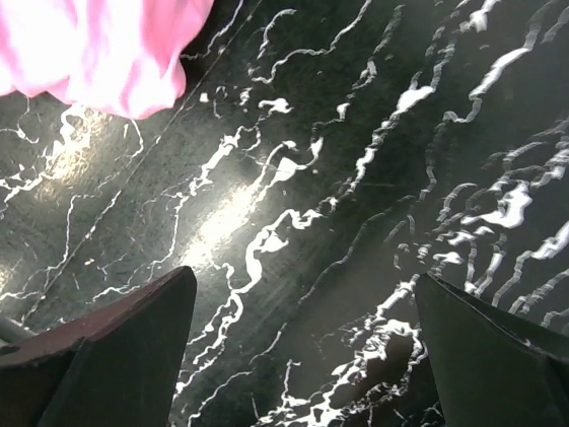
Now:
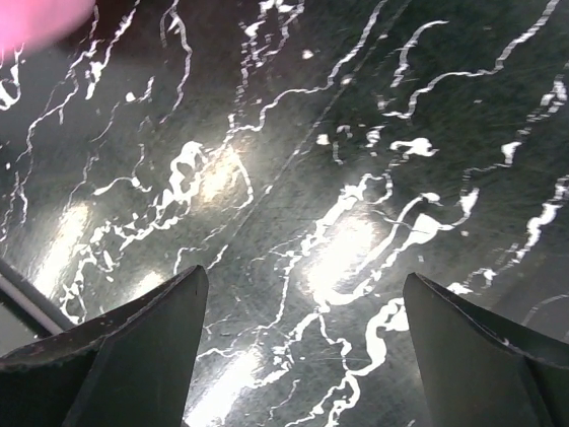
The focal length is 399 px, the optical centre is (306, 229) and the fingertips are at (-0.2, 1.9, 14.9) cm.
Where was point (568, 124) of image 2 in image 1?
[378, 91]
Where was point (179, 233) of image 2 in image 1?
[70, 182]
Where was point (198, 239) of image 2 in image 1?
[91, 187]
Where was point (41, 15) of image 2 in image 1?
out of view
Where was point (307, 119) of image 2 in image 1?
[190, 80]
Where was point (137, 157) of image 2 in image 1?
[22, 109]
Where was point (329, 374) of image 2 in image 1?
[217, 295]
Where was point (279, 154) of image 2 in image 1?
[167, 109]
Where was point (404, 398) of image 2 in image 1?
[277, 306]
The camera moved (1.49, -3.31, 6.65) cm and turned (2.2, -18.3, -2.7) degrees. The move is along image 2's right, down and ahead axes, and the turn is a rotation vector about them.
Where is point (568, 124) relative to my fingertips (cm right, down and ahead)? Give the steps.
Match in image 1: (378, 91)
Lens distortion: small, but there's too little parallax to triangulate reliably
Depth ≈ 20.1 cm
Right of the camera ≈ 13.4 cm
Down from the camera ≈ -5.4 cm
Offset = (right, down, depth) - fingertips = (13.4, -5.4, 20.1) - (-0.2, 1.9, 14.9) = (13.6, -7.3, 5.2) cm
If I closed now, would that point be between the fingertips? no
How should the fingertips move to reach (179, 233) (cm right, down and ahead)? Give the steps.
Match in image 1: (70, 182)
Lens distortion: small
With the camera's turn undone = (70, 182) rotated by (-2.2, 18.3, 2.7) degrees = (221, 195)
Parallax in x = 221 - 179 = 42 px
Pixels from centre = 221 - 306 = -85 px
Depth = (focal length × move right - pixels from centre × move ahead) / parallax = (399 × 1.49 - (-85) × 6.65) / 42 = (594.51 - (-565.25)) / 42 = 1159.76 / 42 = 27.6 cm
Right of the camera = (x - centre x) × depth / focal length = (179 - 306) × 27.6 / 399 = -8.8 cm
Down from the camera = (y - centre y) × depth / focal length = (233 - 229) × 27.6 / 399 = 0.3 cm
Offset = (right, down, depth) - fingertips = (-8.8, 0.3, 27.6) - (-0.2, 1.9, 14.9) = (-8.6, -1.6, 12.7) cm
If I closed now, would that point be between the fingertips? no
